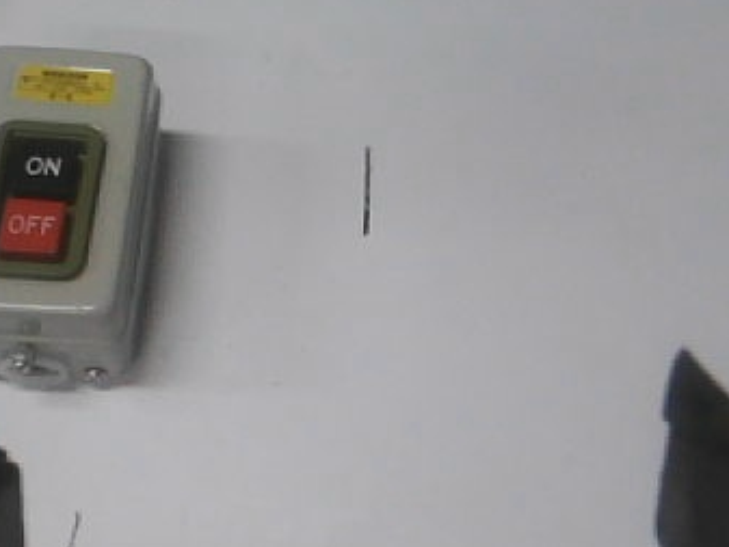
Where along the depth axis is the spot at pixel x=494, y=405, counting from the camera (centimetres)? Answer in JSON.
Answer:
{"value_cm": 35.3}
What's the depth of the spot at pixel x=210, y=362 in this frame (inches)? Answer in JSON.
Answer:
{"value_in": 13.7}
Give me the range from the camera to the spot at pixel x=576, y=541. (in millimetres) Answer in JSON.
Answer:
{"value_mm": 336}
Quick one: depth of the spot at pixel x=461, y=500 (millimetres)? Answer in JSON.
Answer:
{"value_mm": 337}
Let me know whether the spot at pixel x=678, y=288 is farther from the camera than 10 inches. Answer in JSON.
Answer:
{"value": true}
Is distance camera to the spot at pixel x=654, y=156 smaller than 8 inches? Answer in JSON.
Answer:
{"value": false}
